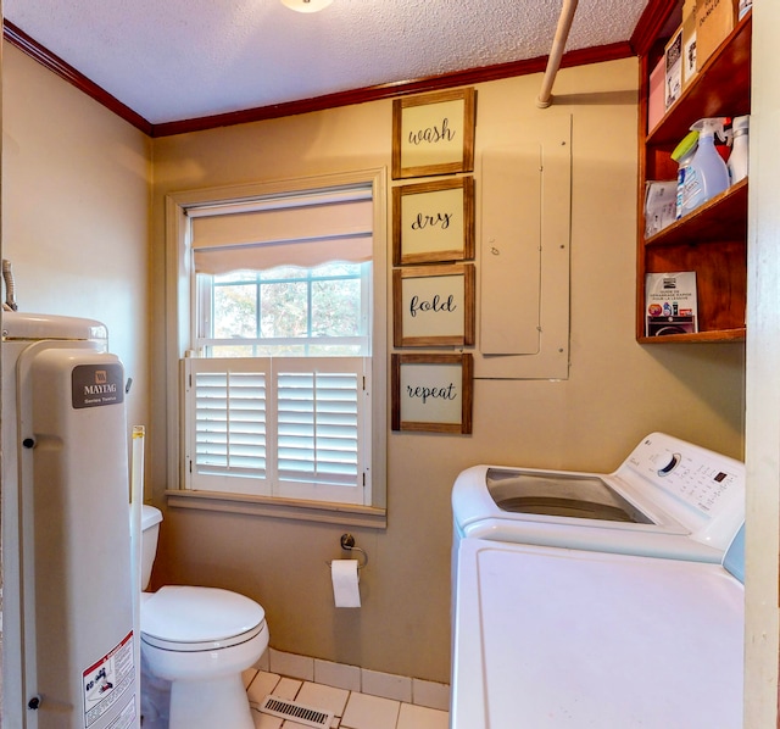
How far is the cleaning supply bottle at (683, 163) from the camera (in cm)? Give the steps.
Opposite edges: (695, 130), (675, 218)
True size ≈ 25.2 cm
Size in the image = √((695 − 675)² + (218 − 130)²) = 90 px
Focal length ≈ 390 px
Distance = focal length × true size / size in the image = 390 × 25.2 / 90 = 109.2 cm
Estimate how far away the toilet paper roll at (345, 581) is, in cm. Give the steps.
Opposite edges: (344, 559), (348, 608)
True size ≈ 19.5 cm
Size in the image = √((348 − 344)² + (608 − 559)²) = 49 px
Distance = focal length × true size / size in the image = 390 × 19.5 / 49 = 155.2 cm
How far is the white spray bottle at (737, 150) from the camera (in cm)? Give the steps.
Opposite edges: (739, 116), (737, 182)
True size ≈ 15.7 cm
Size in the image = √((739 − 737)² + (182 − 116)²) = 66 px
Distance = focal length × true size / size in the image = 390 × 15.7 / 66 = 92.8 cm
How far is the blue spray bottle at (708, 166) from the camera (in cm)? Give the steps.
Opposite edges: (705, 118), (695, 209)
True size ≈ 23.2 cm
Size in the image = √((705 − 695)² + (209 − 118)²) = 92 px
Distance = focal length × true size / size in the image = 390 × 23.2 / 92 = 98.3 cm
